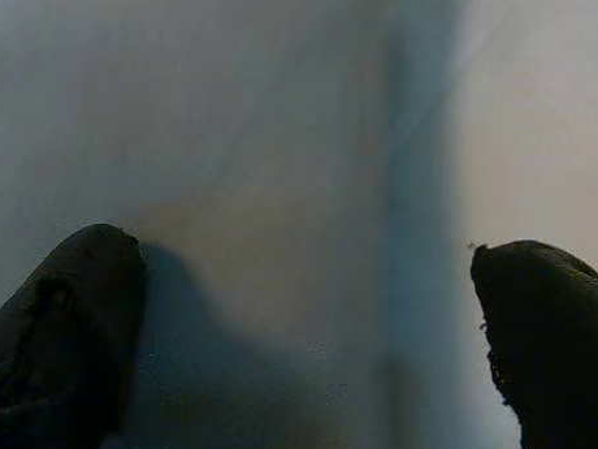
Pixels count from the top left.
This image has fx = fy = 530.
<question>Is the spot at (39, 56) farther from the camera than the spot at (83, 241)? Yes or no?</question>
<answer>Yes</answer>
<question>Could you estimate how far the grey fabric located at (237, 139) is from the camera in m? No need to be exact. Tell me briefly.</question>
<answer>Measured from the camera, the grey fabric located at (237, 139) is 0.12 metres away.</answer>
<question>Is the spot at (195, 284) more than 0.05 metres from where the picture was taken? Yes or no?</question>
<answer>Yes</answer>
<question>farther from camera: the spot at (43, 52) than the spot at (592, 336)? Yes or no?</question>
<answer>Yes</answer>
